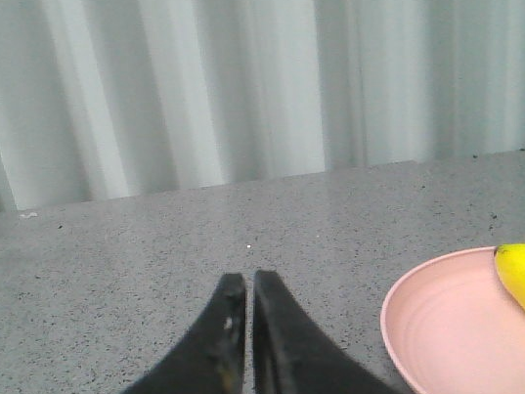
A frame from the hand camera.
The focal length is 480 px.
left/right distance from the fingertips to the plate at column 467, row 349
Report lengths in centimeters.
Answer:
14.9 centimeters right
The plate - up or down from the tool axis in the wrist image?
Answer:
down
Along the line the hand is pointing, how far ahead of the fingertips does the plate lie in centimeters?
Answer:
16.6 centimeters
